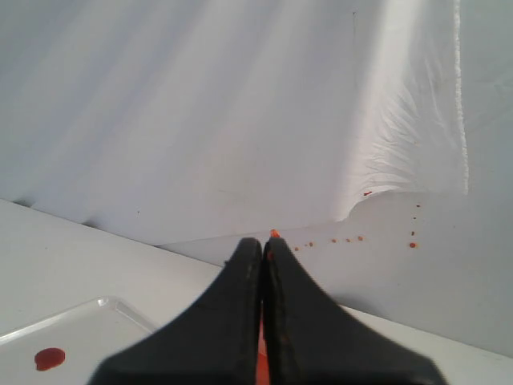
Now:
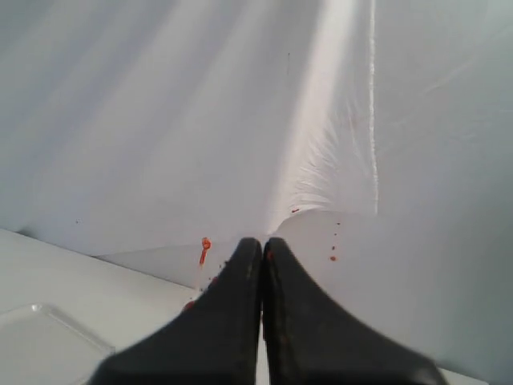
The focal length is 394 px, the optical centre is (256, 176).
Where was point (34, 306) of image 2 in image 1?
[100, 301]
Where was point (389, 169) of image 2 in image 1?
[482, 140]
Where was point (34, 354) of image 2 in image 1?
[101, 351]
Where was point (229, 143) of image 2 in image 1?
[289, 122]
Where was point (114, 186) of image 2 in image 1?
[171, 174]
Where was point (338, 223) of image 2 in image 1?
[418, 205]
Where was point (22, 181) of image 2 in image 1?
[82, 173]
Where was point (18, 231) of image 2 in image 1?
[83, 222]
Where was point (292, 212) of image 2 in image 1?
[365, 195]
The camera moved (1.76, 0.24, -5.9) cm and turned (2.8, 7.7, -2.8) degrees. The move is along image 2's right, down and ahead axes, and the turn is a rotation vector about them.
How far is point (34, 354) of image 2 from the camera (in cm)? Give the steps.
Same point in image 1: (101, 351)
Lens distortion: small
With the camera's turn undone = (101, 351) rotated by (-2.8, -7.7, 2.8) degrees = (21, 378)
Disparity in y = 378 - 354 = 24 px
Pixels from centre = 378 - 176 = 202 px
Depth = (focal length × move down - pixels from centre × move ahead) / disparity = (394 × 0.24 - 202 × (-5.9)) / 24 = (94.56 - (-1191.8)) / 24 = 1286.36 / 24 = 53.6 cm
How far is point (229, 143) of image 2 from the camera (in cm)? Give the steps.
Same point in image 1: (289, 122)
Lens distortion: small
With the camera's turn undone = (289, 122) rotated by (-2.8, -7.7, 2.8) degrees = (238, 142)
Disparity in x = 238 - 229 = 9 px, too small to triangulate
Estimated depth ≈ 69.9 cm
